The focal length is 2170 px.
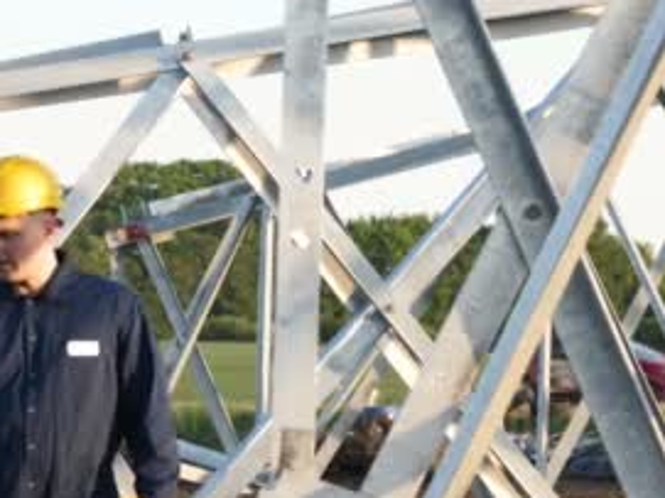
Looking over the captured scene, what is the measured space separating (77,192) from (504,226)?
460 cm

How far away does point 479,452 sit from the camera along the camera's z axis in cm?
345

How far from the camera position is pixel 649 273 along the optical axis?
922cm

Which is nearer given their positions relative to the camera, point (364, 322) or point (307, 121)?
point (307, 121)

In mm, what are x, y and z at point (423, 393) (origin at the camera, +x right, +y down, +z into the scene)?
(153, 244, 3674)

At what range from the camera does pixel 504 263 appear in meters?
3.75

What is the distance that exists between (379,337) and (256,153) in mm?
932

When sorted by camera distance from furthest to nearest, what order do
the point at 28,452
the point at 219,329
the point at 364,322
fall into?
the point at 219,329, the point at 364,322, the point at 28,452

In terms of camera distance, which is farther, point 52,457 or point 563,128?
point 52,457

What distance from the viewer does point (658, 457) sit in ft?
11.3

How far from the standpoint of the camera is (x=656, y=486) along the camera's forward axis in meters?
3.45

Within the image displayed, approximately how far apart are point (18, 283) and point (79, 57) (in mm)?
3179

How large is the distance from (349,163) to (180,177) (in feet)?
129

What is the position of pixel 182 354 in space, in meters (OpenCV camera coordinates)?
(-0.66, 0.47, 9.58)

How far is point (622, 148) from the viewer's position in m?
3.38

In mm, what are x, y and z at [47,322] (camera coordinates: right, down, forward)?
(-714, 185, 5428)

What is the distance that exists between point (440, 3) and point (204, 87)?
4.95 m

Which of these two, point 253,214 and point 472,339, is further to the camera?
point 253,214

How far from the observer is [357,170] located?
978 centimetres

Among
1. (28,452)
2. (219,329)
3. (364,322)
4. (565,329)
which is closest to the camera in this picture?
(565,329)

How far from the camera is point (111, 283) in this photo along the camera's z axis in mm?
5458

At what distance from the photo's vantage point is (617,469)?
342cm

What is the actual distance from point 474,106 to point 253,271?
3912 centimetres
